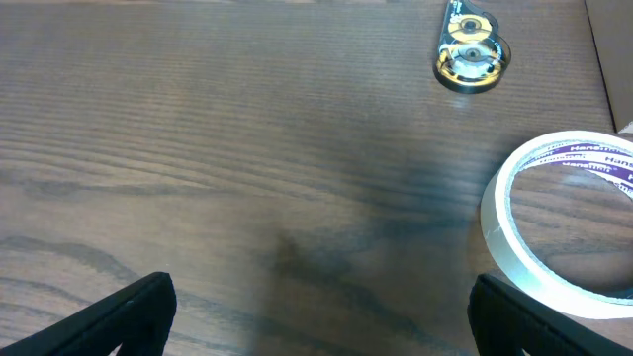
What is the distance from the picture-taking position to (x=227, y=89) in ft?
0.80

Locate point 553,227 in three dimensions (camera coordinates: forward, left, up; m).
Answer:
(0.171, -0.126, -0.027)

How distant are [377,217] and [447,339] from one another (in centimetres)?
7.0

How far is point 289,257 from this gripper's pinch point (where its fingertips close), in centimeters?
9.0

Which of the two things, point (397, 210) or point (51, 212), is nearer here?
point (397, 210)

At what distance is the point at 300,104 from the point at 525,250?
0.530 feet

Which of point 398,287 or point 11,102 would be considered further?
point 11,102

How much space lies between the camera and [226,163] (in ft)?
0.71

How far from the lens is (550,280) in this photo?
0.14 metres

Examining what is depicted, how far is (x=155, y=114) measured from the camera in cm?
24.3

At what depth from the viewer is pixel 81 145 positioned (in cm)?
23.9

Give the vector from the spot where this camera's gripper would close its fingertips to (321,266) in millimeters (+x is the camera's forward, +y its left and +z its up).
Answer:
(83, -2, -15)

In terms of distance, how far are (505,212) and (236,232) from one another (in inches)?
5.73

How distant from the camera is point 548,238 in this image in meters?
0.17

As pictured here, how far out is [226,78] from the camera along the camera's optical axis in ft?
0.82

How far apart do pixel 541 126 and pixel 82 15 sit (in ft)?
1.34

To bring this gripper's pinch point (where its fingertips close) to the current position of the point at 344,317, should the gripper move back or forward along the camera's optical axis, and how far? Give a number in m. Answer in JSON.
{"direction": "forward", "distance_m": 0.070}

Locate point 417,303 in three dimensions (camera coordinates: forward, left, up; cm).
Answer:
(16.4, -5.0, -6.4)

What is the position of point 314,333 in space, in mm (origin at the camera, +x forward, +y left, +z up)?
(164, 3, -80)

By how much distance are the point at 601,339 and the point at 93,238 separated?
0.24 m

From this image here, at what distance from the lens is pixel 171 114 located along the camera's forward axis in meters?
0.24

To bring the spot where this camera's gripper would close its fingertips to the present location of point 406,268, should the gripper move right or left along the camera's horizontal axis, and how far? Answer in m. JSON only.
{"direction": "right", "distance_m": 0.048}

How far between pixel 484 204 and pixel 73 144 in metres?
0.29

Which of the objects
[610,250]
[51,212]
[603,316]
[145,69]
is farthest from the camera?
[145,69]

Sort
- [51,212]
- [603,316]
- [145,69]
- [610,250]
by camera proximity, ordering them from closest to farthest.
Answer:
[603,316]
[610,250]
[51,212]
[145,69]

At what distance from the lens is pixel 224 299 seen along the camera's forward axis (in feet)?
0.58

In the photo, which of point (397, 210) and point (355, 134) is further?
point (355, 134)
